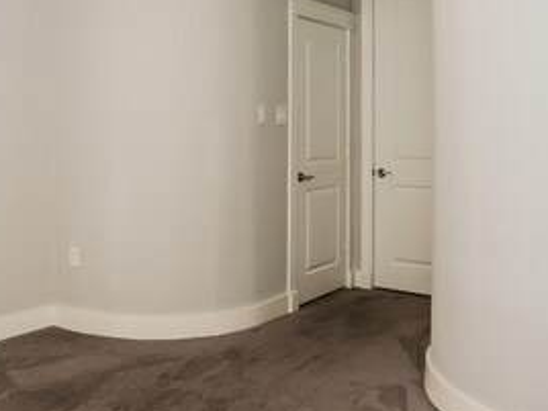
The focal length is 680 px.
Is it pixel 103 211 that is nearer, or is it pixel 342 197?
pixel 103 211

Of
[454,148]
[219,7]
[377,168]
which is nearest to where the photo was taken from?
[454,148]

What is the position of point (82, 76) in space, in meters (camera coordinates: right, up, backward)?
(-1.21, 0.81, -4.18)

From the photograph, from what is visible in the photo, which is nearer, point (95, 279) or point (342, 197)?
point (95, 279)

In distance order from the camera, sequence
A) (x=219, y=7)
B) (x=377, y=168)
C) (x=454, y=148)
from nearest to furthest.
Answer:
(x=454, y=148), (x=219, y=7), (x=377, y=168)

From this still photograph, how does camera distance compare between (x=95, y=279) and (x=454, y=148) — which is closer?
(x=454, y=148)

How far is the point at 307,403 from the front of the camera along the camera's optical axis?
323 cm

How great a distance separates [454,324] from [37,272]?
8.42ft

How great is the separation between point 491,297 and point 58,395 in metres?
1.98

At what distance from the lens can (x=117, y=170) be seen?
164 inches

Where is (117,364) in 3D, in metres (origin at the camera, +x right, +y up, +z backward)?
(-0.83, -0.83, -3.69)

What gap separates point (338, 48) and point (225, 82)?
135 cm

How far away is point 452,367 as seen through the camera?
310cm

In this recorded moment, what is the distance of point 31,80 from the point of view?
4.11 m

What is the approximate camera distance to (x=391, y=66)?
17.0 feet

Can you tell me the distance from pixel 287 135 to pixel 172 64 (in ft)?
3.27

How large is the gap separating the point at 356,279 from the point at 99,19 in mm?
2812

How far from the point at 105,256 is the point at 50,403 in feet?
3.99

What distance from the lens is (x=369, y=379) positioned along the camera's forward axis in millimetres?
3549

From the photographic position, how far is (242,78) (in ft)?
13.9

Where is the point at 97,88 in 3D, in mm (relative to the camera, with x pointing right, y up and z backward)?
(-1104, 727, -4147)

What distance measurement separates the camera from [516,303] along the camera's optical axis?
2751mm

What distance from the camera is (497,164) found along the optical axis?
9.04 ft
